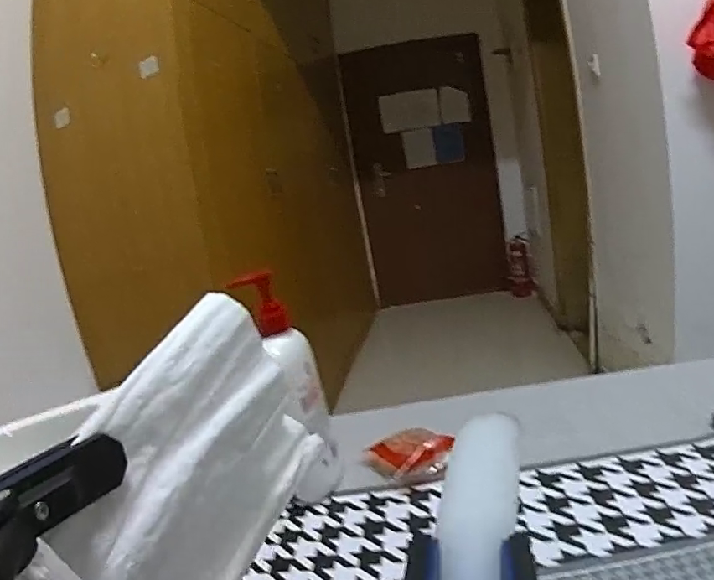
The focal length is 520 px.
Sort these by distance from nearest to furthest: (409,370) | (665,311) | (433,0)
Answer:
(665,311)
(409,370)
(433,0)

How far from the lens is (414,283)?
3990 millimetres

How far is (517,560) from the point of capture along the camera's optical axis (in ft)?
0.307

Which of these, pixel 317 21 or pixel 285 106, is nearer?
pixel 285 106

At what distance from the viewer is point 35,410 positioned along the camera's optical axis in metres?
1.336

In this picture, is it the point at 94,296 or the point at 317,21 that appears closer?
the point at 94,296

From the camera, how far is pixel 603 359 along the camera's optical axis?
6.479ft

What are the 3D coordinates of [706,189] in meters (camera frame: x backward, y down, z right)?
(-1.100, -0.315, 0.870)

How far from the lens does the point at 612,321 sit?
5.883 ft

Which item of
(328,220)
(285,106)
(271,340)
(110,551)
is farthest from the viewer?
(328,220)

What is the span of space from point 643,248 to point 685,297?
259 millimetres

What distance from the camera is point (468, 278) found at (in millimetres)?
3909

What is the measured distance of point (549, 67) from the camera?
2.455 m

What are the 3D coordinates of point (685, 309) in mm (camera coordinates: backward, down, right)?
(-1178, 14, 865)

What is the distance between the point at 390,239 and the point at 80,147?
2.736 m

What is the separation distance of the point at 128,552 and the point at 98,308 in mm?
1649

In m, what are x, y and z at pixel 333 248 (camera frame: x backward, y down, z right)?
(-3.006, -0.244, -0.143)

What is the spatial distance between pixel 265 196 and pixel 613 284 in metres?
1.377

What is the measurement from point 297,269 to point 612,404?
6.306 ft

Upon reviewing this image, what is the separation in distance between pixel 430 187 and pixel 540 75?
4.693 feet

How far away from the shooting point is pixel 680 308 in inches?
46.53

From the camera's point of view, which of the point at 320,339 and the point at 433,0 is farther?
the point at 433,0

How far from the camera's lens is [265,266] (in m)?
1.925
